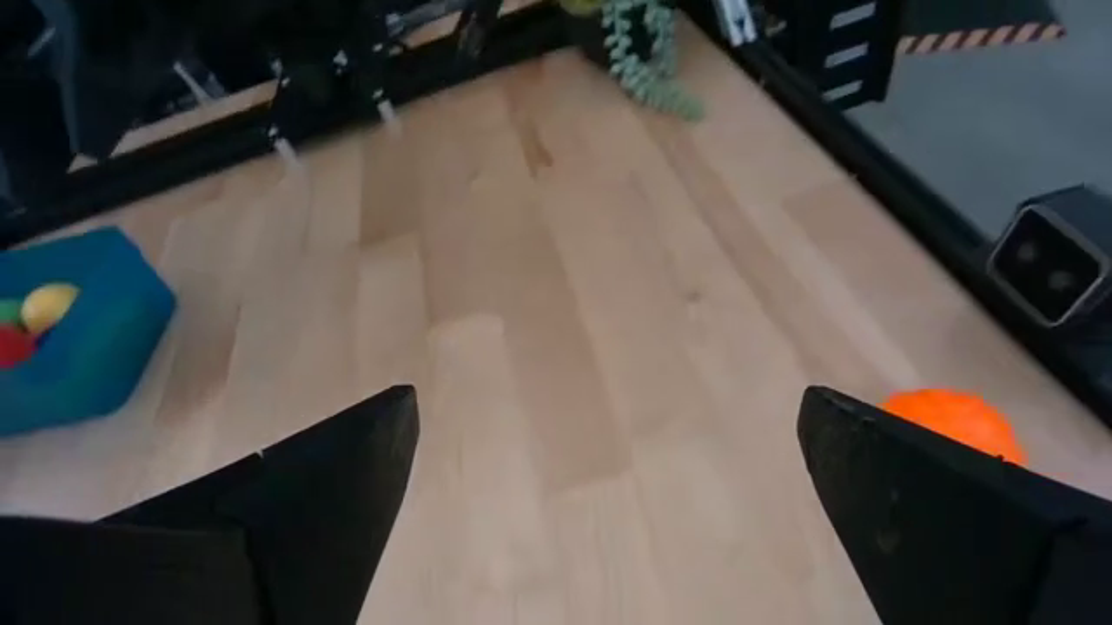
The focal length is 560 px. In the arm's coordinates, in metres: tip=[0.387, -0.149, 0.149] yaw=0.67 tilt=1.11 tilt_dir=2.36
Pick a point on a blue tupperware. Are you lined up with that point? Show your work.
Blue tupperware: at (72, 384)
Where the gripper would land if lowered vertically: below the picture
Error right in the picture: about -0.349 m
Error up in the picture: about 0.142 m
Picture right, in the arm's axes = (cos(yaw), sin(yaw)) = (cos(0.67), sin(0.67)) = (0.784, 0.621)
Picture up, in the arm's axes = (-sin(yaw), cos(yaw)) = (-0.621, 0.784)
Move = error right * picture right + error up * picture up = -0.349 * (0.784, 0.621) + 0.142 * (-0.621, 0.784) = (-0.362, -0.105) m
Target = tip + move = (0.387, -0.149) + (-0.362, -0.105) = (0.025, -0.254) m
Length of the move = sqrt((-0.362)^2 + (-0.105)^2) = 0.377 m
Lined up (within 0.02 m)? 0.377 >= 0.02, so no
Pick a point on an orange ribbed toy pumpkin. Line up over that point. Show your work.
Orange ribbed toy pumpkin: at (944, 410)
Where the gripper would land if lowered vertically: below the picture
Error right in the picture: about 0.110 m
Error up in the picture: about 0.057 m
Picture right, in the arm's axes = (cos(yaw), sin(yaw)) = (cos(0.67), sin(0.67)) = (0.784, 0.621)
Picture up, in the arm's axes = (-sin(yaw), cos(yaw)) = (-0.621, 0.784)
Move = error right * picture right + error up * picture up = 0.110 * (0.784, 0.621) + 0.057 * (-0.621, 0.784) = (0.051, 0.113) m
Target = tip + move = (0.387, -0.149) + (0.051, 0.113) = (0.438, -0.036) m
Length of the move = sqrt(0.051^2 + 0.113^2) = 0.124 m
Lined up before moving (within 0.02 m)? 0.124 >= 0.02, so no
